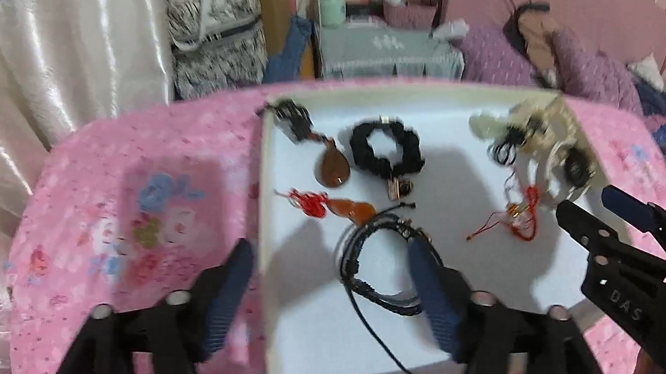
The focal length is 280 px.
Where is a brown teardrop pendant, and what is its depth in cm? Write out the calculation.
Location: (333, 174)
Edge pixels: (320, 161), (350, 168)
Apparent span = sqrt((350 - 320)^2 + (168 - 161)^2) = 31 px
Physical span: about 2.5 cm
Distance = focal length * physical span / apparent span = 280 * 2.5 / 31 = 22.6 cm
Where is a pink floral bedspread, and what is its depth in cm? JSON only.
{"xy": [144, 199], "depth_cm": 20.4}
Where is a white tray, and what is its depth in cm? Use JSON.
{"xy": [325, 365], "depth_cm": 15.5}
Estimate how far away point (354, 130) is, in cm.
23.4
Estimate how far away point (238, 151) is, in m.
0.244
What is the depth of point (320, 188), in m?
0.224
